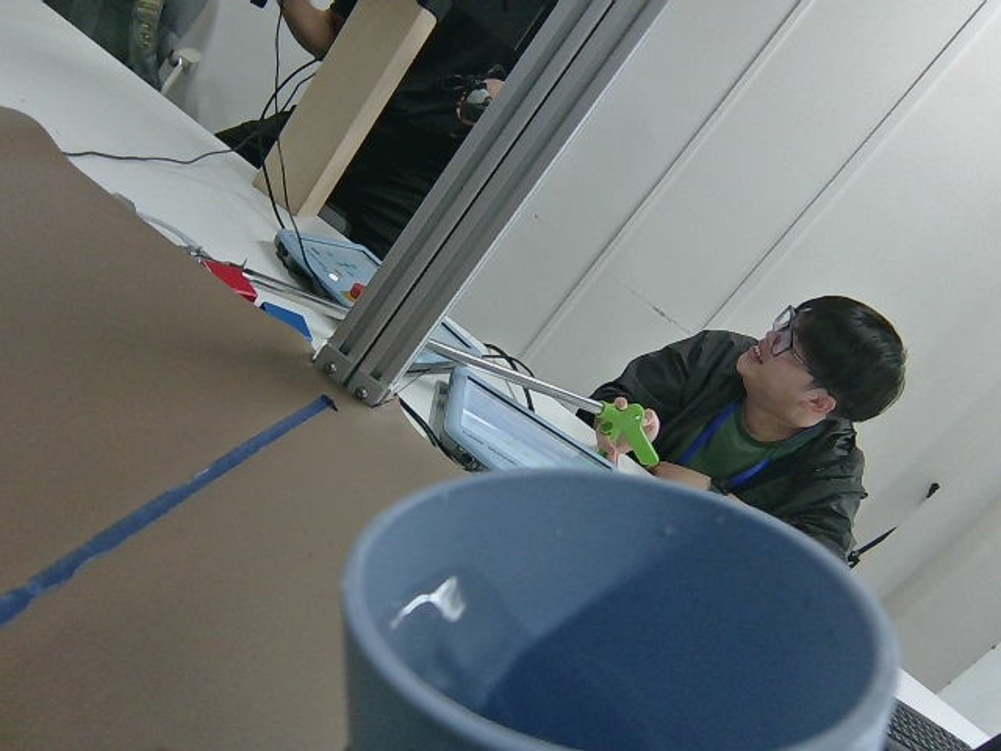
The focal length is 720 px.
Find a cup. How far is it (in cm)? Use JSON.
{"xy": [627, 657], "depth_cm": 17.4}
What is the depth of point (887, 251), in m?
2.29
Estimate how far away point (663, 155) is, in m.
2.35
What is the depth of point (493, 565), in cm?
17.2
